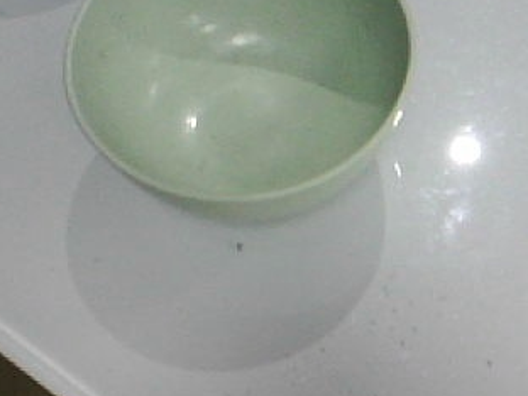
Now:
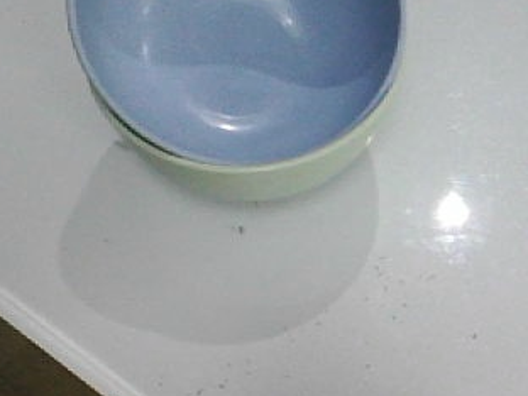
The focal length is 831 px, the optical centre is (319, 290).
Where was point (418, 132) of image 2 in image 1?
[430, 136]
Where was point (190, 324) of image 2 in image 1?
[187, 351]
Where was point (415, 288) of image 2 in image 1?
[425, 311]
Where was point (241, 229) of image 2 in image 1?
[239, 246]
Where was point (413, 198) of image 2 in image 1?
[424, 210]
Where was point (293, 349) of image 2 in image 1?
[296, 379]
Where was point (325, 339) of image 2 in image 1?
[330, 367]
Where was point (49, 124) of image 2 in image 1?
[36, 128]
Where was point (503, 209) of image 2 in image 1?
[520, 222]
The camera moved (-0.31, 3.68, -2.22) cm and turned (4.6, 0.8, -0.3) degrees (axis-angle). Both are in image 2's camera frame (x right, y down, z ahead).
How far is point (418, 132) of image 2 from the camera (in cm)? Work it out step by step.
Match in image 1: (430, 136)
Lens distortion: small
With the camera's turn undone = (430, 136) rotated by (-4.6, -0.8, 0.3) degrees = (418, 205)
Shift in y = 205 - 132 = 73 px
Pixels from centre = 205 - 290 = -85 px
Depth = (focal length * move down - pixels from centre * move ahead) / shift = (831 * 3.68 - (-85) * (-2.22)) / 73 = (3058.08 - 188.7) / 73 = 2869.38 / 73 = 39.3 cm
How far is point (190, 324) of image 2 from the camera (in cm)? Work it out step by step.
Match in image 1: (187, 351)
Lens distortion: small
With the camera's turn undone = (187, 351) rotated by (-4.6, -0.8, 0.3) degrees = (173, 418)
Shift in y = 418 - 324 = 94 px
Pixels from centre = 418 - 290 = 128 px
Depth = (focal length * move down - pixels from centre * move ahead) / shift = (831 * 3.68 - 128 * (-2.22)) / 94 = (3058.08 - (-284.16)) / 94 = 3342.24 / 94 = 35.6 cm
